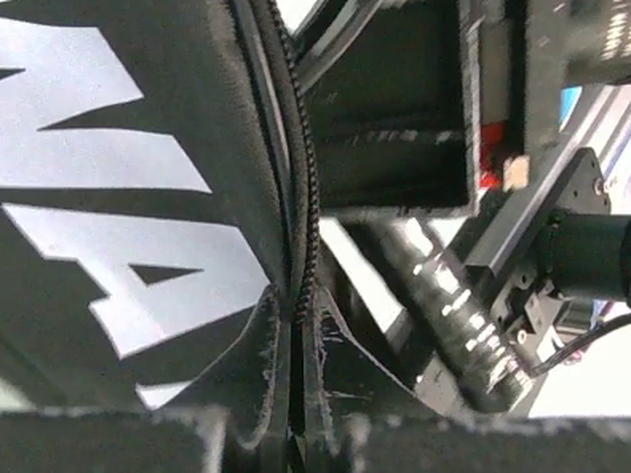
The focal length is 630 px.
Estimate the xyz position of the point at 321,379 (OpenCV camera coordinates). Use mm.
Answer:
(1, 21, 91)

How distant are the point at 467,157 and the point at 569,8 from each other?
46 millimetres

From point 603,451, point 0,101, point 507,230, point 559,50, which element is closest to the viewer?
point 603,451

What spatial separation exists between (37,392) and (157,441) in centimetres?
23.2

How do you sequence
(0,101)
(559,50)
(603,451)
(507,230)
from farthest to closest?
(507,230), (0,101), (559,50), (603,451)

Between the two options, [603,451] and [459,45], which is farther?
[459,45]

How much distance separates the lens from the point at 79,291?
0.792ft

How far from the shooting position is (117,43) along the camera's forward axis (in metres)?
0.23

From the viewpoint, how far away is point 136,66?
231 millimetres

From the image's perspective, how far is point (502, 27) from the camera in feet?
0.52

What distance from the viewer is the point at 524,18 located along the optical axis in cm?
15.2

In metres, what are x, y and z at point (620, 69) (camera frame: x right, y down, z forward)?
(0.084, -0.046, 0.168)

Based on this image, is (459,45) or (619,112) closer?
(459,45)

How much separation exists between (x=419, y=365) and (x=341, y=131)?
232mm

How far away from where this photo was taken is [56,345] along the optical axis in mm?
240

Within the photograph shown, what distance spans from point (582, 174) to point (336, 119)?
0.36 m

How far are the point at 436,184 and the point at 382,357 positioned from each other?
0.632 feet

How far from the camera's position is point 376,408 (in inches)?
3.16

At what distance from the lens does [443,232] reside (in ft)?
1.30

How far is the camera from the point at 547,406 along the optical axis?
49.1 centimetres

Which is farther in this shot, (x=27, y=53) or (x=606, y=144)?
(x=606, y=144)

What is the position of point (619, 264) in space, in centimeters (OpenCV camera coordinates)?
(20.4, 1.9, 41.8)

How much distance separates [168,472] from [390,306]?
1.079ft
